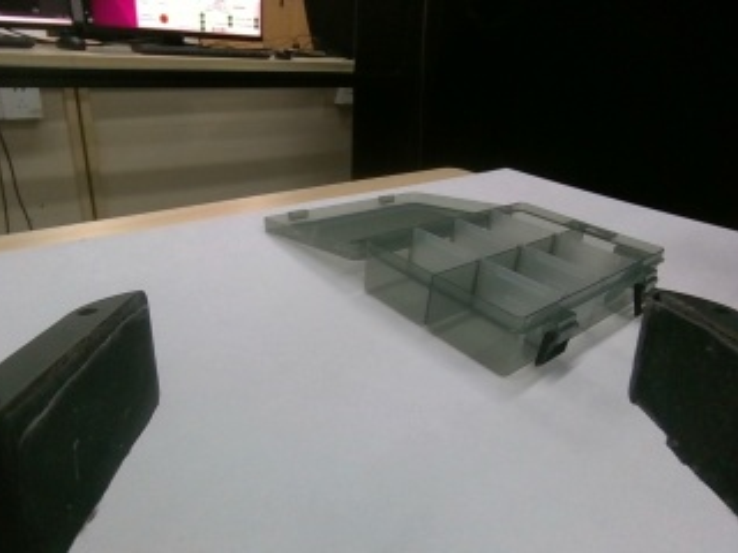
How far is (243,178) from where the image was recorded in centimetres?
177.8

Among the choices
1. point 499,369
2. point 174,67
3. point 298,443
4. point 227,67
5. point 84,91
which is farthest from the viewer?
point 227,67

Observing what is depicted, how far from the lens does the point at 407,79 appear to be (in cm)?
147.0

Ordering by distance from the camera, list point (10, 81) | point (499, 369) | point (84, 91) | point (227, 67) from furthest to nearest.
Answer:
1. point (227, 67)
2. point (84, 91)
3. point (10, 81)
4. point (499, 369)

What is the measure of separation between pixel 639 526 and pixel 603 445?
0.045m

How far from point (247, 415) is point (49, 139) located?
1.395 m

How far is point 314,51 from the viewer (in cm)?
206.2

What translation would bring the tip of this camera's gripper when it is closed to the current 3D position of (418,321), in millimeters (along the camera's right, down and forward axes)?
(28, 22, 220)

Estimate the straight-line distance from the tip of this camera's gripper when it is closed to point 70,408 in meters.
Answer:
0.067

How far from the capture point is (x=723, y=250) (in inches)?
20.55

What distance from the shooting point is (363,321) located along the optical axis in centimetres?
33.1

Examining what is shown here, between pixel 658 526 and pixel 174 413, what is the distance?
218 mm

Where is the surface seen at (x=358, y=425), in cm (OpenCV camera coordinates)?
(-0.5, 7.3, 24.4)

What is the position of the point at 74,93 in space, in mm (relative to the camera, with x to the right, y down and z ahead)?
(-793, -495, 1303)

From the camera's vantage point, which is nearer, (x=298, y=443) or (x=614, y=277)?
(x=298, y=443)

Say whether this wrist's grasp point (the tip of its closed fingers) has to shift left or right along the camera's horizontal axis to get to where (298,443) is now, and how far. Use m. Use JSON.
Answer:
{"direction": "left", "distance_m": 0.036}

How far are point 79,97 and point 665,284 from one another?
1447 mm

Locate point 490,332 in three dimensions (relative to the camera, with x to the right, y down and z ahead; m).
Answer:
(0.068, 0.032, 0.287)

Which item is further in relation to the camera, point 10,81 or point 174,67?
point 174,67

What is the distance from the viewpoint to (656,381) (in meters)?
0.087

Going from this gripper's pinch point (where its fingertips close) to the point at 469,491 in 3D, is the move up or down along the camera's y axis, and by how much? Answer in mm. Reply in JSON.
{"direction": "down", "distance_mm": 84}

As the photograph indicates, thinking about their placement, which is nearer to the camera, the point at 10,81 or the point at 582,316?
the point at 582,316

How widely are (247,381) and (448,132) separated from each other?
4.150ft

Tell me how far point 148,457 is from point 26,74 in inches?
53.33

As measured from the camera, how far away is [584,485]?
0.225 m

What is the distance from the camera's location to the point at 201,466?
0.692 feet

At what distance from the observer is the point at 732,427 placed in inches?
2.87
